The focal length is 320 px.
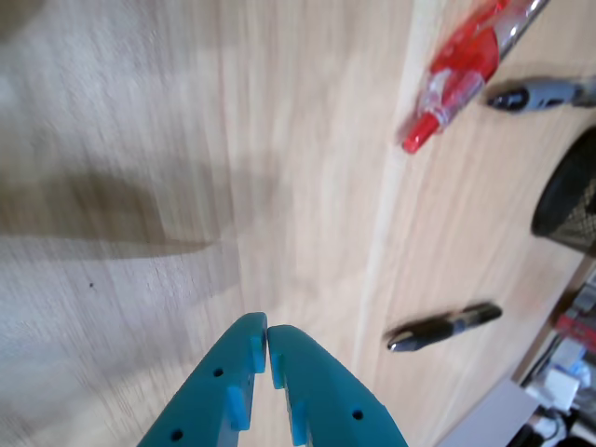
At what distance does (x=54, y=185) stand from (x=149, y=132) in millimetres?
36

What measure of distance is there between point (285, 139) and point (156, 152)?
0.054m

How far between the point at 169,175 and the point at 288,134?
53 millimetres

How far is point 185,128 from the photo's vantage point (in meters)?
0.118

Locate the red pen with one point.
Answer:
(463, 70)

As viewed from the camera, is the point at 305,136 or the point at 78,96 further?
the point at 305,136

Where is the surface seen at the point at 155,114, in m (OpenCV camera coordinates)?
(-0.040, -0.045, 0.111)

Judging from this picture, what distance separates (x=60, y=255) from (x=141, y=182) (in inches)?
1.55

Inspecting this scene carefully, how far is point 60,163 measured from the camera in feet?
0.345

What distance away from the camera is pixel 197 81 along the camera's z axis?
113 millimetres

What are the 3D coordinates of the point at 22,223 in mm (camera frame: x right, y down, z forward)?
(-83, -7, 108)

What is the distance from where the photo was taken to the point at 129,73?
103 millimetres

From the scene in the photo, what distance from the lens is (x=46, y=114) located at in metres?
0.098

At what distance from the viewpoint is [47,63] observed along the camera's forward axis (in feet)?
0.304

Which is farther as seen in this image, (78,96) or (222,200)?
(222,200)

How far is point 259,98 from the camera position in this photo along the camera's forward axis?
12.5 centimetres

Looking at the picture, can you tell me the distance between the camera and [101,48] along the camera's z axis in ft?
0.318
